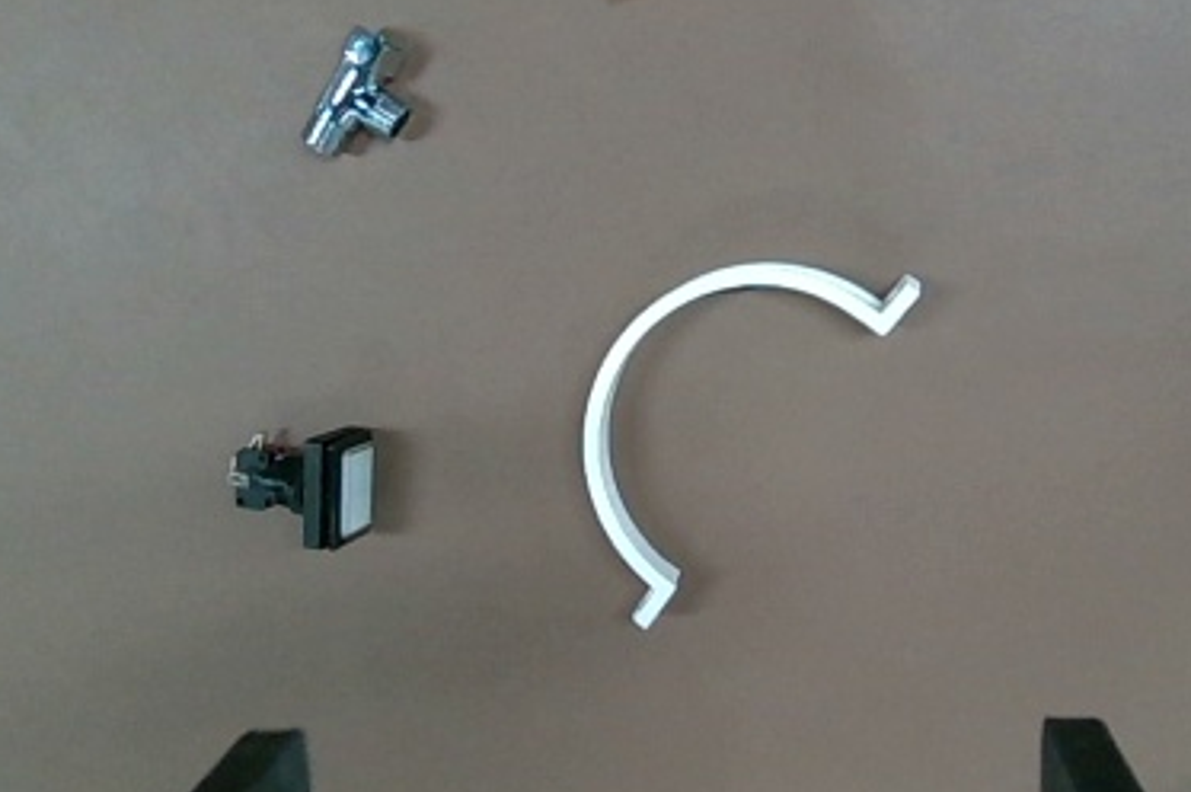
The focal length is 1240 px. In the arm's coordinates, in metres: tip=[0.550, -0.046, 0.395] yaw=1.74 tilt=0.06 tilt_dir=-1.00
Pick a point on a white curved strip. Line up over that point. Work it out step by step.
White curved strip: at (825, 285)
Where the gripper would land: (784, 321)
Error right in the picture ≈ 0.018 m
Error up in the picture ≈ 0.018 m
Picture right, in the arm's axes = (cos(yaw), sin(yaw)) = (cos(1.74), sin(1.74)) = (-0.168, 0.986)
Picture up, in the arm's axes = (-sin(yaw), cos(yaw)) = (-0.986, -0.168)
Move = error right * picture right + error up * picture up = 0.018 * (-0.168, 0.986) + 0.018 * (-0.986, -0.168) = (-0.021, 0.015) m
Goal = tip + move = (0.550, -0.046) + (-0.021, 0.015) = (0.529, -0.031) m
Length of the move = sqrt((-0.021)^2 + 0.015^2) = 0.026 m
Lined up already (within 0.02 m)? 0.026 >= 0.02, so no
